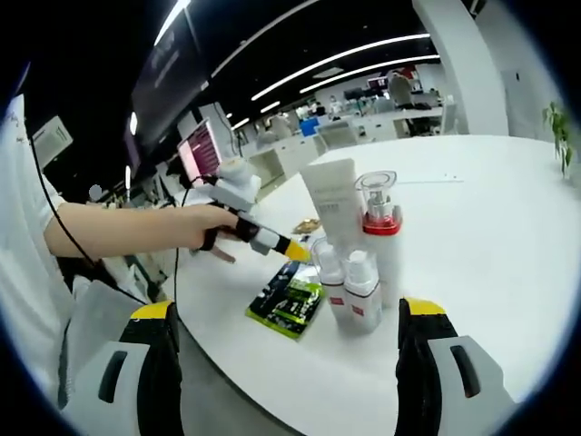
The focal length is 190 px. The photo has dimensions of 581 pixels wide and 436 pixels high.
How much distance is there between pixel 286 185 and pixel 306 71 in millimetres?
5019

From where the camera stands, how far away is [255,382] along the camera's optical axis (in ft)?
0.578

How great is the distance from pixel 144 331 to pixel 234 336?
0.240 m

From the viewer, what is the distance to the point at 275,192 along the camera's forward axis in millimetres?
842

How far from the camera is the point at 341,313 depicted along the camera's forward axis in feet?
0.684

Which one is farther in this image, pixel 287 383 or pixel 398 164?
pixel 398 164

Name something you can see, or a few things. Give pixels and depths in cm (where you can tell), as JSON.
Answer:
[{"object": "round white table", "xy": [509, 218]}, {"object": "red collar", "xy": [379, 222], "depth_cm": 16.3}, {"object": "tall white squeeze tube", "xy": [332, 202], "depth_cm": 19.1}]

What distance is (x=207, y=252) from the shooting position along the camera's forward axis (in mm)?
569

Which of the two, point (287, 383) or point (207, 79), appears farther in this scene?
point (207, 79)

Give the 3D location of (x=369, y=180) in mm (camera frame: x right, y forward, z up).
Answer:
(76, 163, 36)

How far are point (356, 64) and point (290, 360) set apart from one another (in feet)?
19.851

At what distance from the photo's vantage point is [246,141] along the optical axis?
503.5 centimetres

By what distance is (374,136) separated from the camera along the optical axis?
2.044 m

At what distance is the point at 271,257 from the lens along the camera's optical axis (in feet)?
1.377

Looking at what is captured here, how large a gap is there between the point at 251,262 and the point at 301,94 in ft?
19.620

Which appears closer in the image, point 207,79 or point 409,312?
point 409,312

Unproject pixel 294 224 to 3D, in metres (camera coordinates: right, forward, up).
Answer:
(0.019, 0.509, -0.015)

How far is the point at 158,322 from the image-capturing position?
6.9 centimetres
